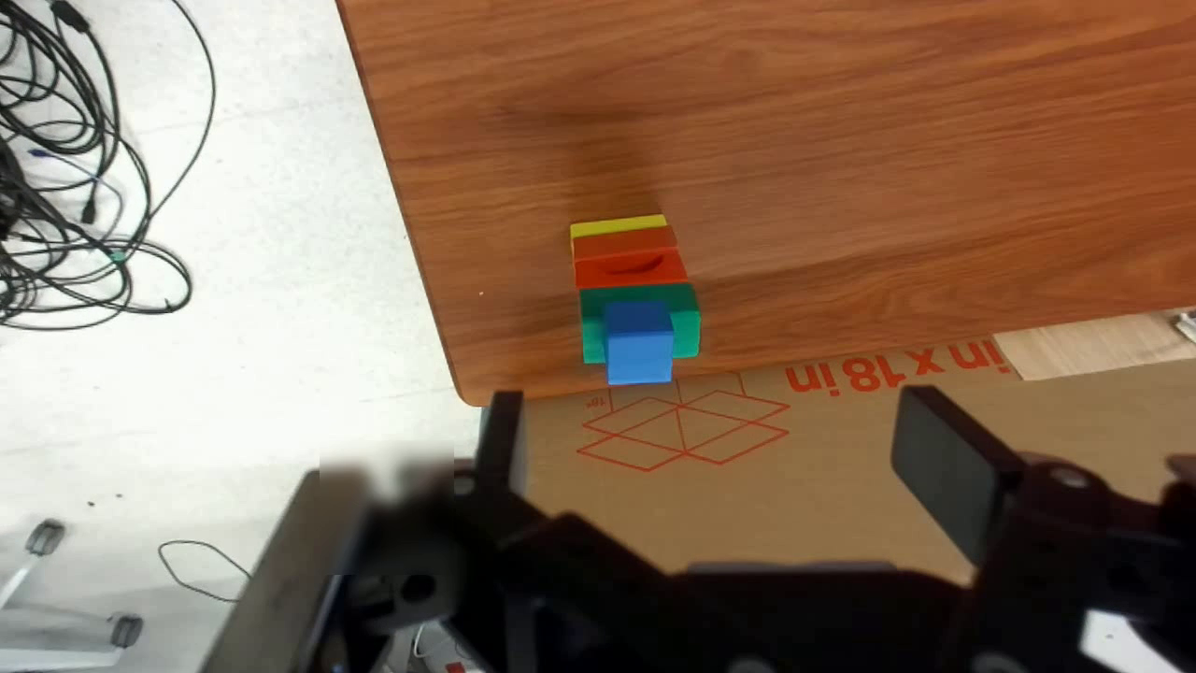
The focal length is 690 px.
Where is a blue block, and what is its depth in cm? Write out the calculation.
Pixel: (637, 321)
Opposite edges: (637, 301), (641, 383)
Span in the image = √((641 − 637)² + (383 − 301)²) = 82 px
Physical span ≈ 3.9 cm
Depth = focal length × physical span ÷ span in the image = 690 × 3.9 ÷ 82 = 32.8 cm
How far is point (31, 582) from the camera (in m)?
1.759
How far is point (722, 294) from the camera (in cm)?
47.8
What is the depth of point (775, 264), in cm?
46.7
